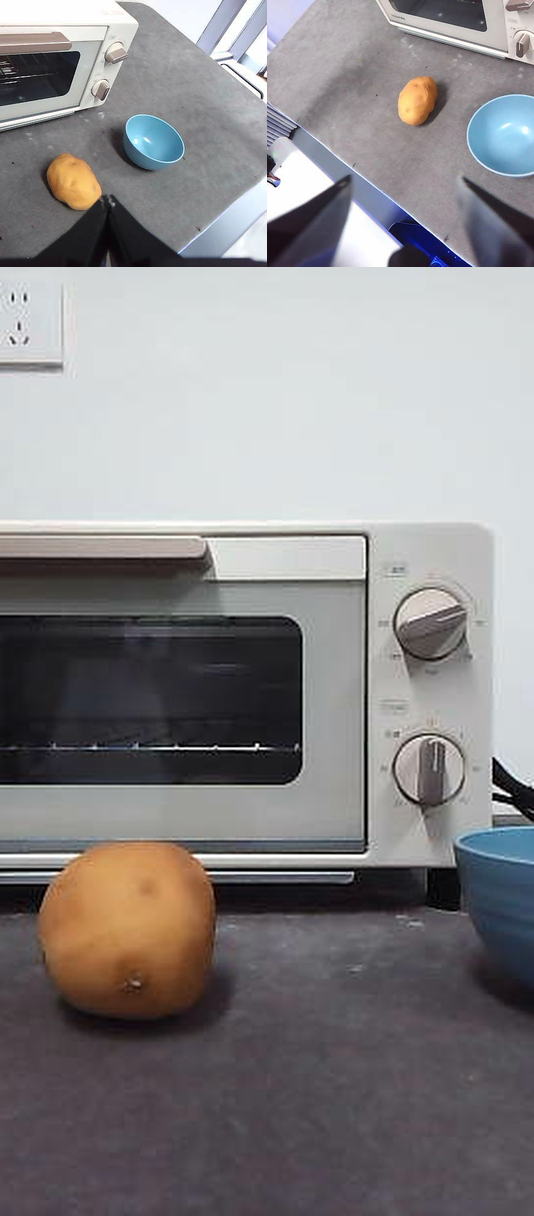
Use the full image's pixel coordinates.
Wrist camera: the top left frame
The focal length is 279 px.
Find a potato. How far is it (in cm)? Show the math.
Position in the image: (73, 181)
Opposite edges: (56, 198), (88, 166)
Size in the image = sqrt((88 - 56)**2 + (198 - 166)**2) = 45 px
Physical size ~ 6.8 cm
Distance = focal length * physical size / size in the image = 279 * 6.8 / 45 = 42.2 cm
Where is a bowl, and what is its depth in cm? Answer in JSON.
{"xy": [154, 141], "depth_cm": 57.0}
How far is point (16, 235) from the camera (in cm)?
37.2
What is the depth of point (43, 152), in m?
0.476
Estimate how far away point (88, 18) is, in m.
0.394
